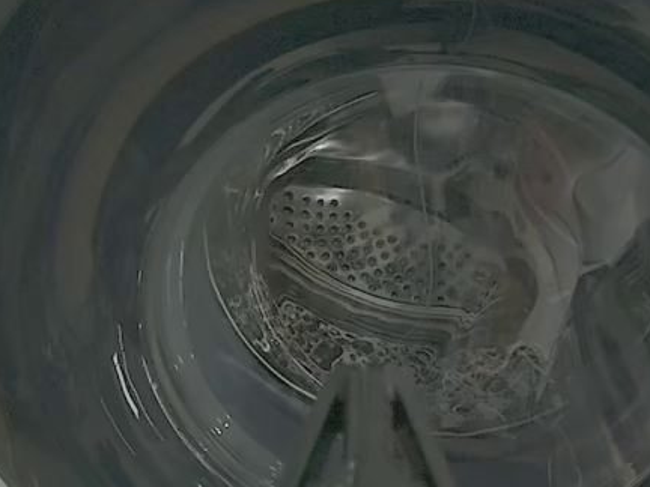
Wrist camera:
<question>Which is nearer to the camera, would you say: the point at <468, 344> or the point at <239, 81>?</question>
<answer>the point at <239, 81></answer>
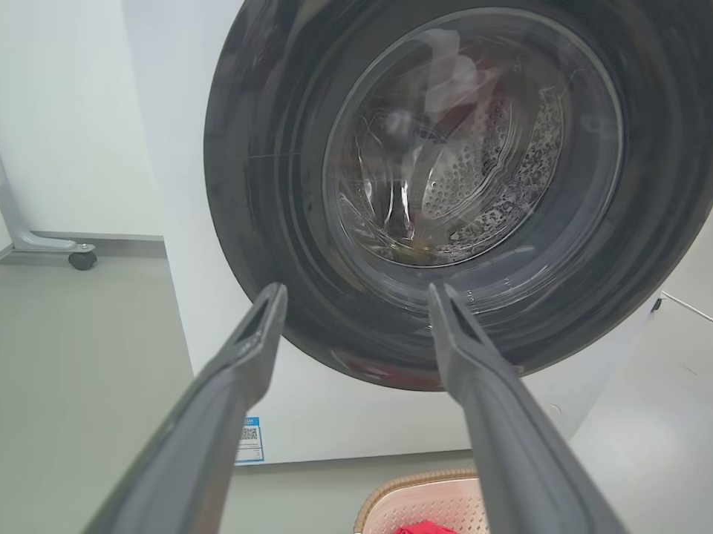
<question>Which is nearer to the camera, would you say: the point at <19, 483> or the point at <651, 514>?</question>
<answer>the point at <19, 483></answer>
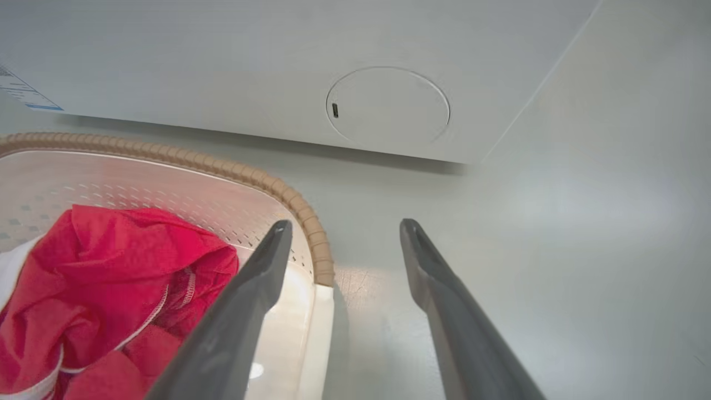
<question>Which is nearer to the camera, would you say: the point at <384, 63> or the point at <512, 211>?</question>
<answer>the point at <384, 63></answer>
